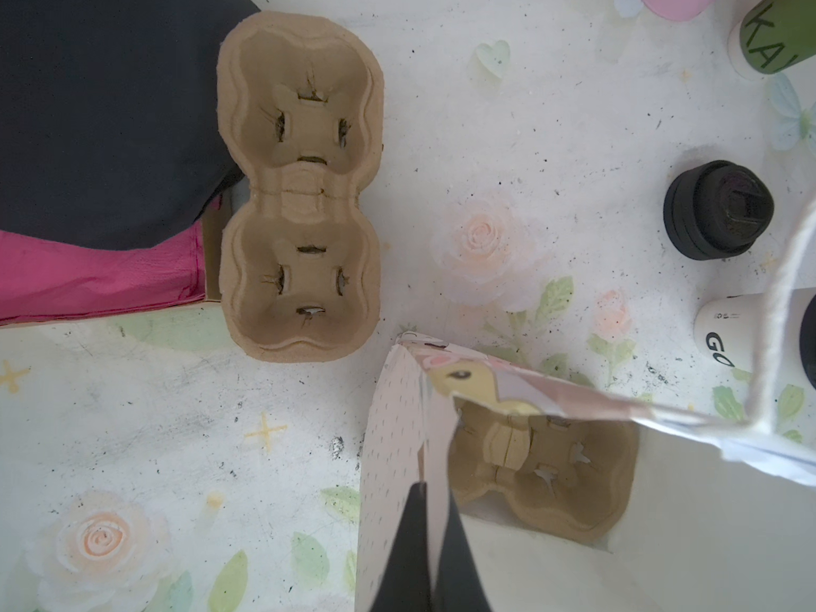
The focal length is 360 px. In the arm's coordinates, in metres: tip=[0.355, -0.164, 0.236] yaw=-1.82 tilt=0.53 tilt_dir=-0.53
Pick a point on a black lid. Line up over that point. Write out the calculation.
Black lid: at (717, 204)
Spot straight below the gripper: (387, 373)
Gap right in the picture ≈ 0.302 m
Gap up in the picture ≈ 0.142 m
Picture right, in the arm's axes = (cos(yaw), sin(yaw)) = (cos(-1.82), sin(-1.82)) = (-0.247, -0.969)
Picture up, in the arm's axes = (-sin(yaw), cos(yaw)) = (0.969, -0.247)
Move = gap right × picture right + gap up × picture up = 0.302 × (-0.247, -0.969) + 0.142 × (0.969, -0.247) = (0.063, -0.328) m
New position = tip + move = (0.355, -0.164) + (0.063, -0.328) = (0.418, -0.492) m
Length of the move = √(0.063² + (-0.328)²) = 0.334 m
Lined up before the move (within 0.02 m)? 0.334 ≥ 0.02, so no
